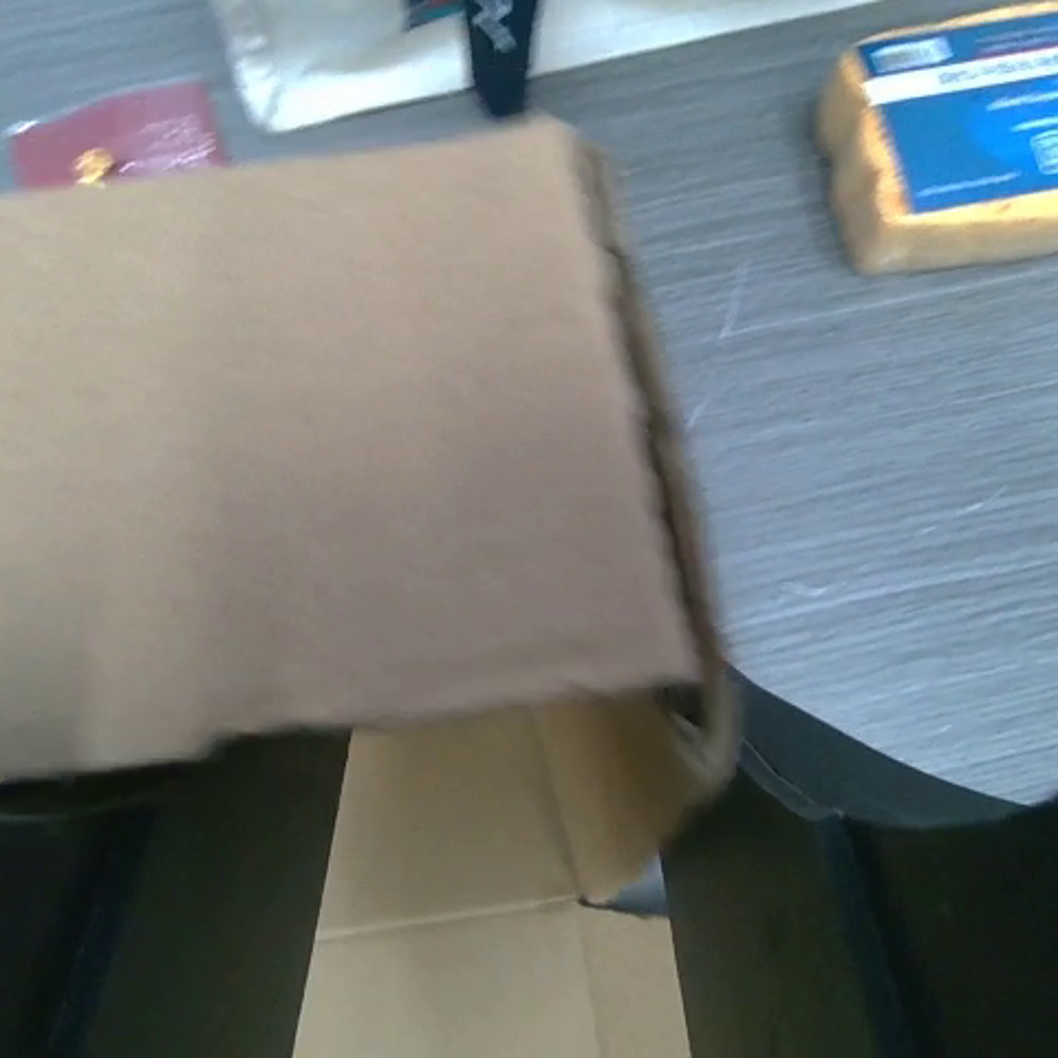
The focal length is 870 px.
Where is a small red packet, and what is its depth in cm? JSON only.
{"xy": [137, 133], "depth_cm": 29.5}
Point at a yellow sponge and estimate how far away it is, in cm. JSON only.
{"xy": [1023, 131], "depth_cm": 25.2}
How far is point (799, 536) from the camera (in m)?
0.26
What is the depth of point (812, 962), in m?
0.07
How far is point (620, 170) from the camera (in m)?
0.29
